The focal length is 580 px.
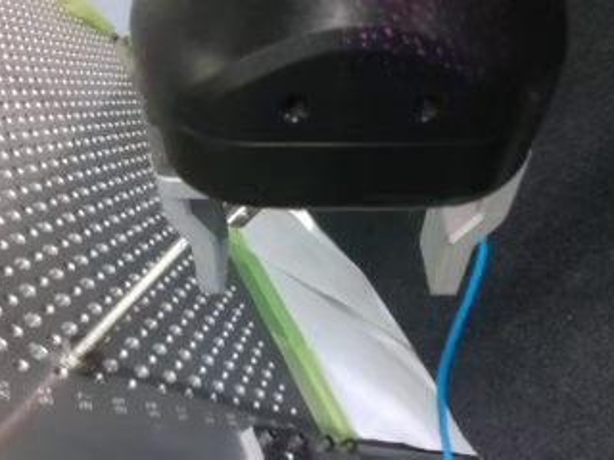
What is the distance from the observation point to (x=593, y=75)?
820mm

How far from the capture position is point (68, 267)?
1.085 ft

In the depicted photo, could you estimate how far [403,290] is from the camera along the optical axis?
863 millimetres

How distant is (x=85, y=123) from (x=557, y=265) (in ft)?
1.839

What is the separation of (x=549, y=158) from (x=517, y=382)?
31.8 centimetres

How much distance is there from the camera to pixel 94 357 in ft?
0.944

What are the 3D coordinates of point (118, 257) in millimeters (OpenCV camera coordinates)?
(-123, 18, 375)

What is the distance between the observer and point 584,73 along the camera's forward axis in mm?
832

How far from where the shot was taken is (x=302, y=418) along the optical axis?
399 mm

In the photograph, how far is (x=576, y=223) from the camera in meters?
0.737

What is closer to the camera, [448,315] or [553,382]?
[553,382]

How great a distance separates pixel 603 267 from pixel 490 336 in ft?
0.498

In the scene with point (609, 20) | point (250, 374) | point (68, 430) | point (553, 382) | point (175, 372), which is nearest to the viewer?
point (68, 430)

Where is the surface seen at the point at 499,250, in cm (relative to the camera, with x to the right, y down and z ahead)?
(25.9, 2.7, 79.7)

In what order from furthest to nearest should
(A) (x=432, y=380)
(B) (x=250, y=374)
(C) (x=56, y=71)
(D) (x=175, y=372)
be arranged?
(A) (x=432, y=380), (C) (x=56, y=71), (B) (x=250, y=374), (D) (x=175, y=372)

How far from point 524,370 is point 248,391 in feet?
1.399

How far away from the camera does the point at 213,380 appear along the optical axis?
1.154 feet

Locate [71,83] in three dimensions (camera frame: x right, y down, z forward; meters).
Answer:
(-0.222, -0.138, 0.548)

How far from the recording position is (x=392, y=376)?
63.0 centimetres

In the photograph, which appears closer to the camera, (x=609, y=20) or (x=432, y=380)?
(x=432, y=380)

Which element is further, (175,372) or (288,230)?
(288,230)

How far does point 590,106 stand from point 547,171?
103 mm

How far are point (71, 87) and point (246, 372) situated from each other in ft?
1.078
